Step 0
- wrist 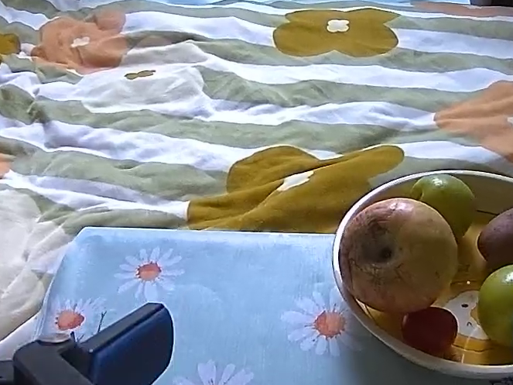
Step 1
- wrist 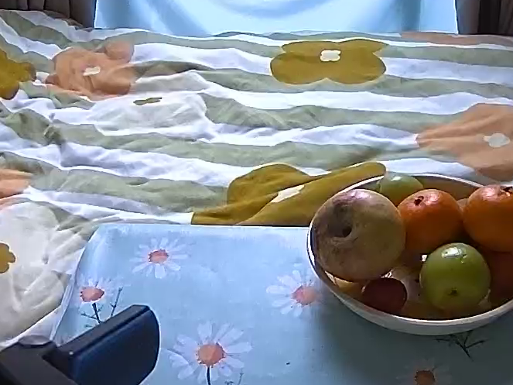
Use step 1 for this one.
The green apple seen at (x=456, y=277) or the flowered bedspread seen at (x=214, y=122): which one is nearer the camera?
The green apple is in front.
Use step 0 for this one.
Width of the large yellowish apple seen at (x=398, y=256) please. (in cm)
About 7.1 centimetres across.
